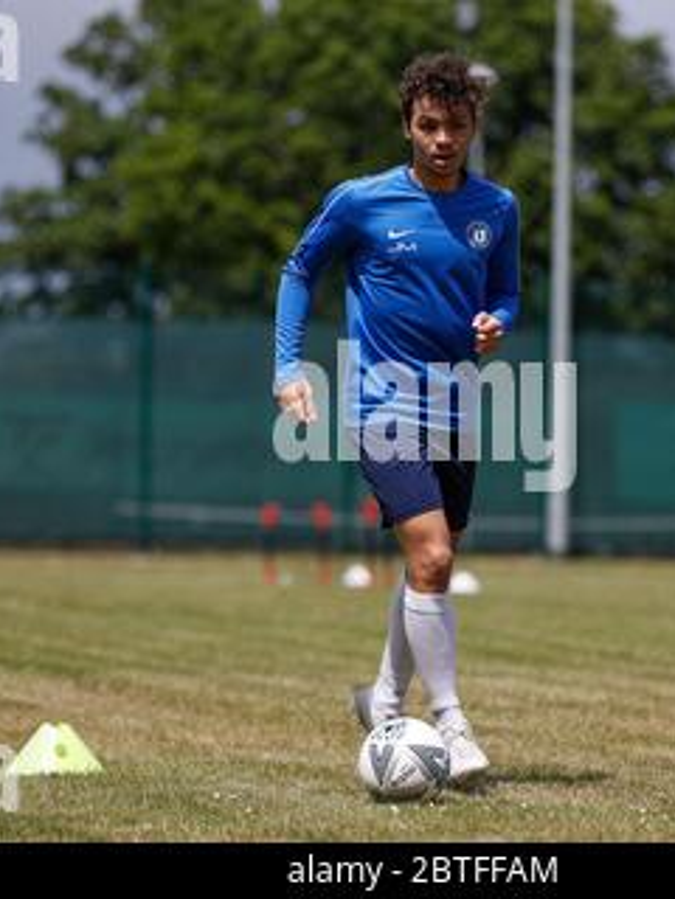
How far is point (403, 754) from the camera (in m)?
7.84
